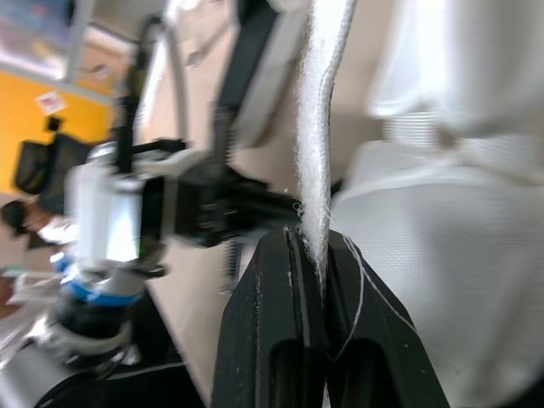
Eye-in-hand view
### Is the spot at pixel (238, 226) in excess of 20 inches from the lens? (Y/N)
N

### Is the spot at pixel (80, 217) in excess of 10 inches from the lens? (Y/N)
N

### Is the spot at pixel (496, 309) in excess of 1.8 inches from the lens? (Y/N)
Y

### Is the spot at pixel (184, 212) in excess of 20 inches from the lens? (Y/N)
N

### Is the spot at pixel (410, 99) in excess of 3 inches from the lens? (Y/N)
Y

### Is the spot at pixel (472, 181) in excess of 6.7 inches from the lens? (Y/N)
N

